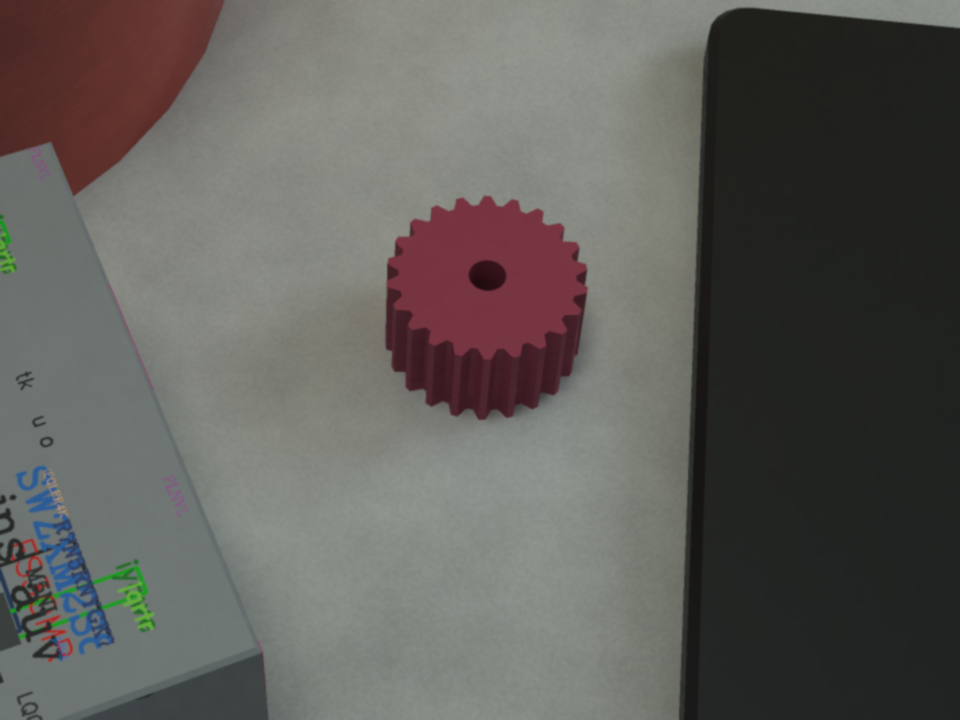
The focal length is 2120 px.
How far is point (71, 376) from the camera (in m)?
0.329
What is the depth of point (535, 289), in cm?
39.4
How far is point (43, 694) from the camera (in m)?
0.299
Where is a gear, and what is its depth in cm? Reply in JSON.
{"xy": [484, 307], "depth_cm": 39.1}
